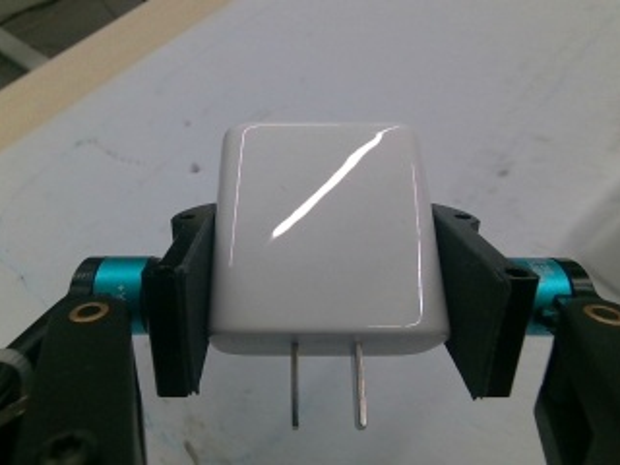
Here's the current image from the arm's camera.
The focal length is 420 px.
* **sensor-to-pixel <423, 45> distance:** 25.7 cm.
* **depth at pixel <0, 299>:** 17.4 cm.
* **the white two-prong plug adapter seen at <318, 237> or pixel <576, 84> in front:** The white two-prong plug adapter seen at <318, 237>.
